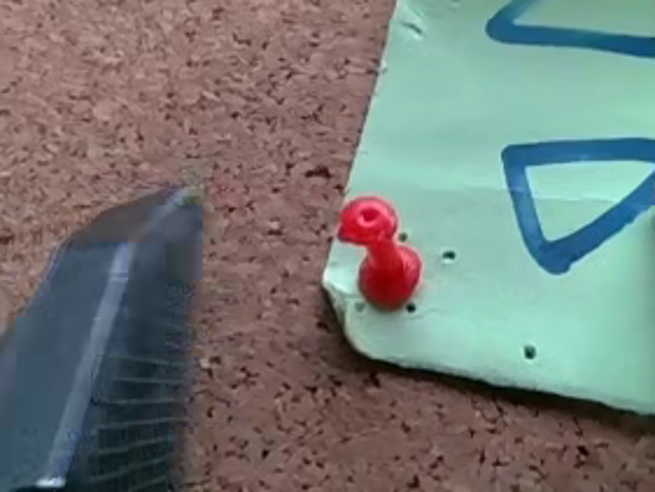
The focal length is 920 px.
The distance from the camera to the red pushpin near <378, 255> is 3.8in.
As the crow flies, the red pushpin near <378, 255> to pixel <560, 374> is 0.9in.
The range from the camera to pixel <548, 360> is 3.8in.
